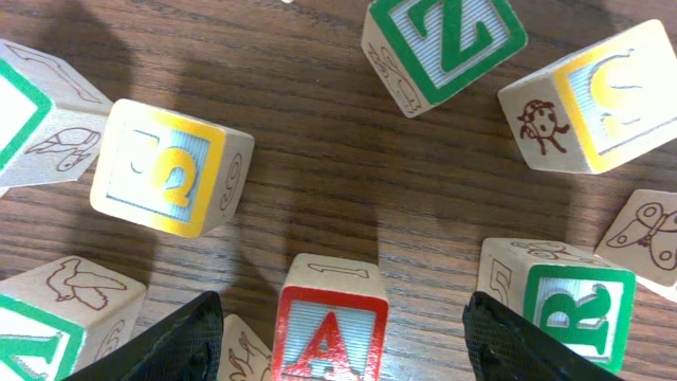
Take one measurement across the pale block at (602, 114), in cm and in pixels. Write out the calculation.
True span ≈ 3.1 cm
Edges: (576, 52), (623, 162)
Span in the image = √((623 - 576)² + (162 - 52)²) = 120 px
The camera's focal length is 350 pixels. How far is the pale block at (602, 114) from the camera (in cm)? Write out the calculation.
Depth = focal length · true span / span in the image = 350 · 3.1 / 120 = 9.0 cm
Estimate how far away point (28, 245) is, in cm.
12.0
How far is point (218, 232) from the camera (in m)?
0.119
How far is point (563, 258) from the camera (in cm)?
9.7
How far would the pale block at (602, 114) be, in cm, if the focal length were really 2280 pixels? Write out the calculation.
Depth = focal length · true span / span in the image = 2280 · 3.1 / 120 = 58.9 cm
